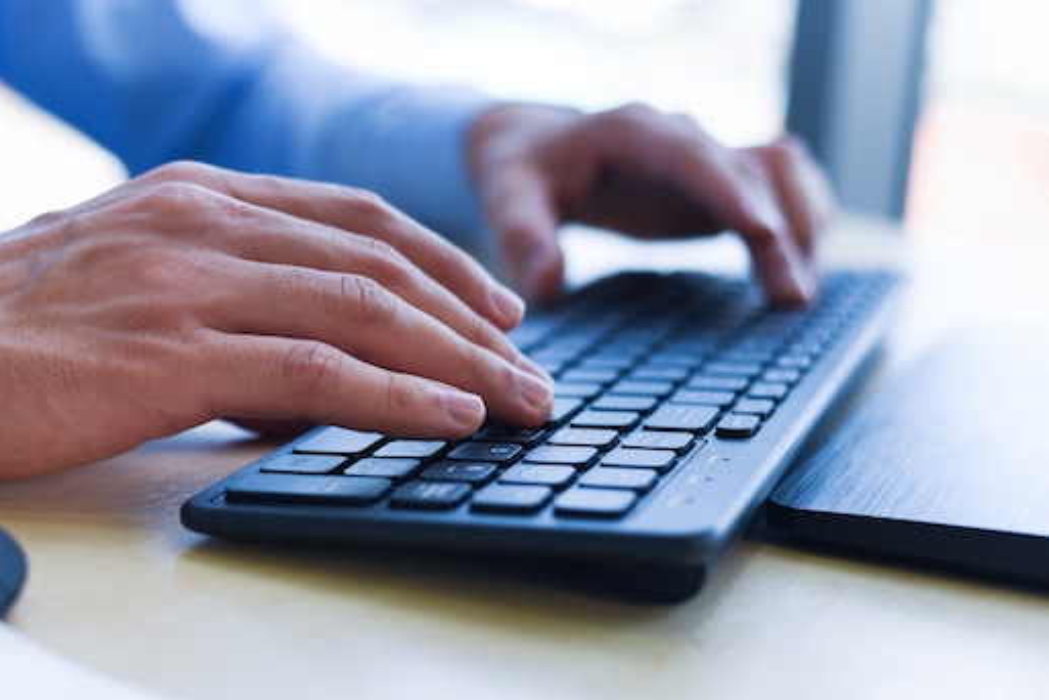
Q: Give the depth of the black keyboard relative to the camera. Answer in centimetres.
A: 70.4
